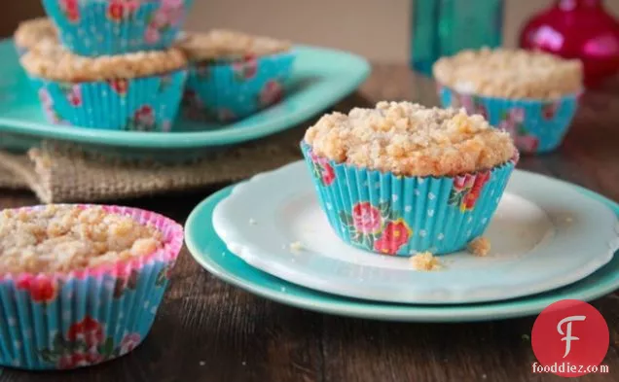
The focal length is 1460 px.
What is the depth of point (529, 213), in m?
0.531
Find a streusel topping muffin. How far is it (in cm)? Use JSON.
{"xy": [410, 139], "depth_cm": 48.6}
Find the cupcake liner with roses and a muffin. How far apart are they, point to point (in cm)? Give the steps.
Cupcake liner with roses: pixel (406, 205), depth ≈ 48.8 cm
Muffin: pixel (408, 176), depth ≈ 48.0 cm
Gap in the image plane ≈ 1.0 cm
Depth gap = 48.8 - 48.0 = 0.8 cm
Straight-line distance = √(gap in the image plane² + depth gap²) = √(1.0² + 0.8²) = 1.3 cm
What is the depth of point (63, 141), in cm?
62.2
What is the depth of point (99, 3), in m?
0.646
